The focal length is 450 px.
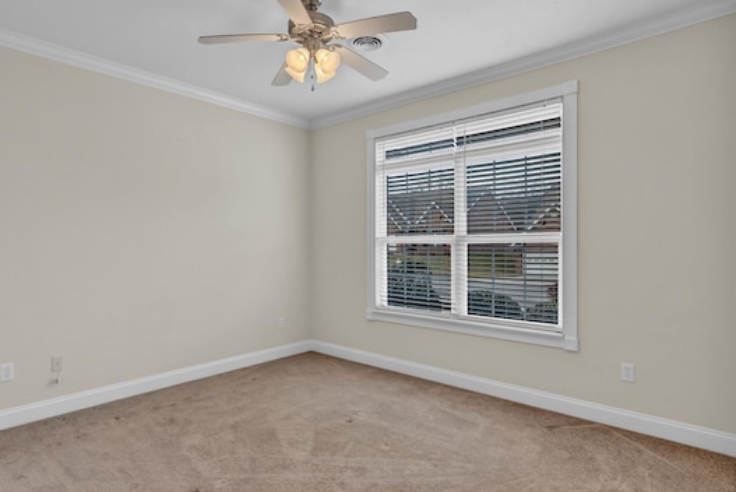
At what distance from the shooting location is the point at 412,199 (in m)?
4.38

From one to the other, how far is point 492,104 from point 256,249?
265 centimetres

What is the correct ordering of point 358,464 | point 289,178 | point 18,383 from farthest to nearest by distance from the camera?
point 289,178, point 18,383, point 358,464

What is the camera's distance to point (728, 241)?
273 centimetres

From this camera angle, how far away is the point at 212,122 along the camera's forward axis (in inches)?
167

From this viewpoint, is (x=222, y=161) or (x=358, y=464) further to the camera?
(x=222, y=161)

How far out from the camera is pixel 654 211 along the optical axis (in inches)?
117

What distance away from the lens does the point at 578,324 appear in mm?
3291

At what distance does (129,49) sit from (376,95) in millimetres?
2123

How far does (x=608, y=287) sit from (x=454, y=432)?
4.74 feet

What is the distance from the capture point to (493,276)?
12.5 ft

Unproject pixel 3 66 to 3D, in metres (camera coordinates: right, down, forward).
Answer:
(-2.49, -1.23, 2.96)

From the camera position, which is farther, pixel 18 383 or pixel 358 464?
pixel 18 383

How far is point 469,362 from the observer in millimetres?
3869

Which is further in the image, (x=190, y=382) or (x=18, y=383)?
(x=190, y=382)

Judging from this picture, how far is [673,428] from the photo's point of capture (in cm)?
288

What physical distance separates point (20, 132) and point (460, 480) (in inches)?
142

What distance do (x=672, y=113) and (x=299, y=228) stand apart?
3.52 m

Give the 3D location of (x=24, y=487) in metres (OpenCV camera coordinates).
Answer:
(-1.78, 1.24, 2.24)

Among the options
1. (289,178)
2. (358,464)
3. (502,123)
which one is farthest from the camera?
(289,178)

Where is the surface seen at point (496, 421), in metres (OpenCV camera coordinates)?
(0.89, 1.22, 3.18)

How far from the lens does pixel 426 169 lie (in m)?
4.27

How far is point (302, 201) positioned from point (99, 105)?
223cm
